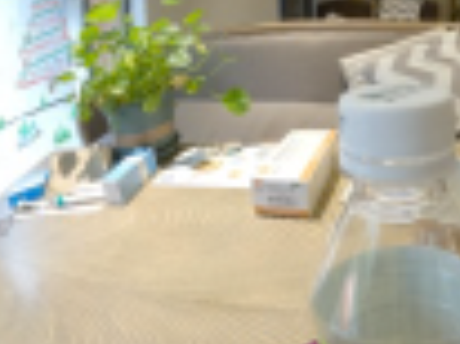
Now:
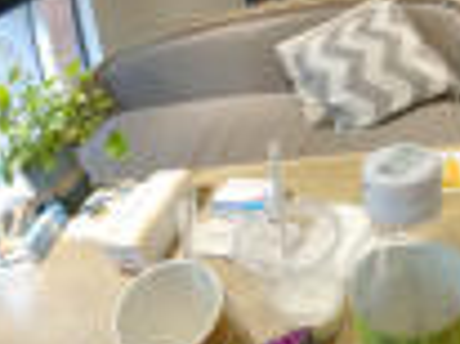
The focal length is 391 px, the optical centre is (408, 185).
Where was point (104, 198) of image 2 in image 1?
[206, 154]
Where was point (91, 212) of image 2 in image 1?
[191, 164]
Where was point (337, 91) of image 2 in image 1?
hidden
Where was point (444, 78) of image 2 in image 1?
out of view
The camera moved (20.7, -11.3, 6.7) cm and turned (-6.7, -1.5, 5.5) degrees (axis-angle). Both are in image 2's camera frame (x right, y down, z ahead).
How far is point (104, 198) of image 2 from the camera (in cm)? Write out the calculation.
Same point in image 1: (206, 154)
Lens distortion: too large to triangulate
Depth ≈ 53.8 cm
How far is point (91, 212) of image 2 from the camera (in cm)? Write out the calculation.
Same point in image 1: (191, 164)
Lens distortion: too large to triangulate
Depth ≈ 50.8 cm
